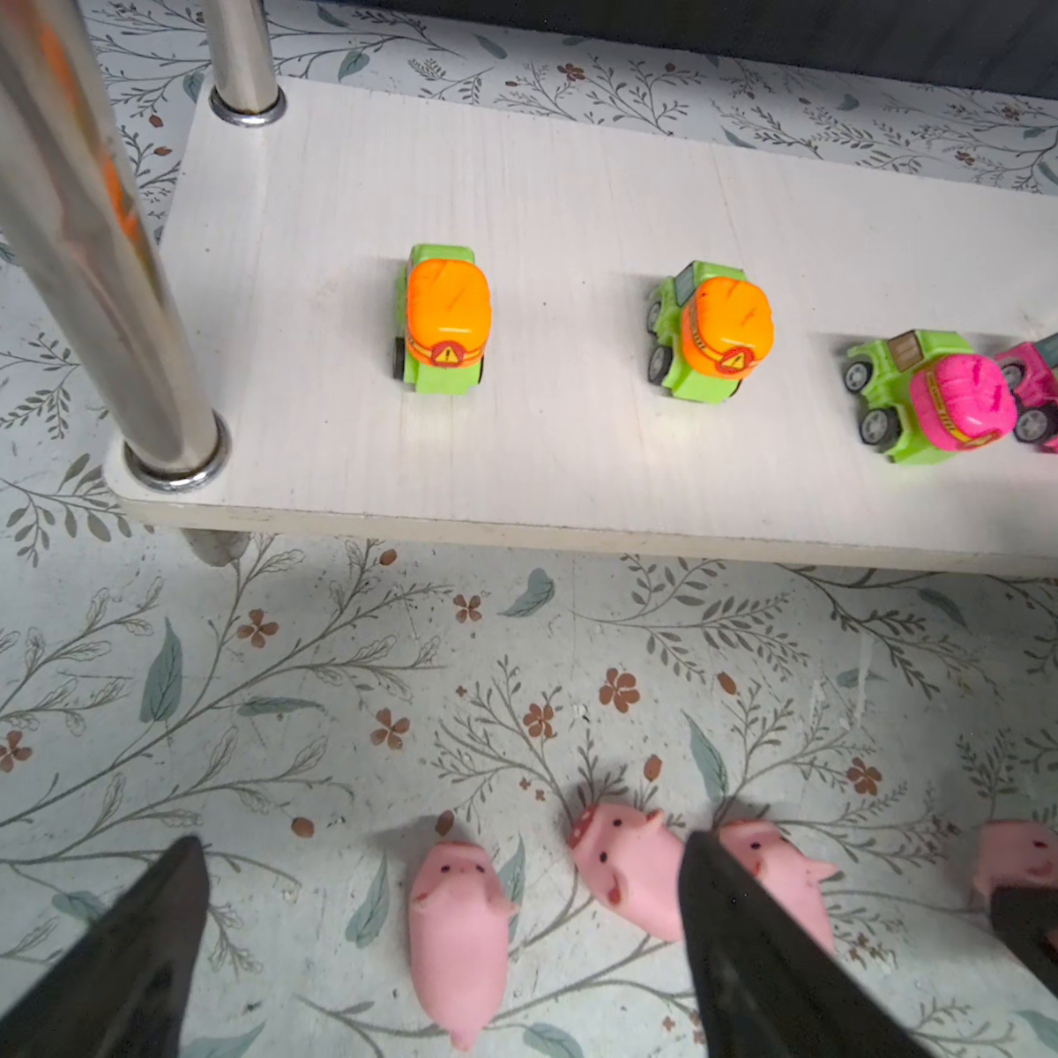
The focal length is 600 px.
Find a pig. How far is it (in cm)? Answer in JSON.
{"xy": [462, 912], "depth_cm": 17.9}
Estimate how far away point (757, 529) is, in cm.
20.2
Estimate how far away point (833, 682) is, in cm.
25.5
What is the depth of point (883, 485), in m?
0.22
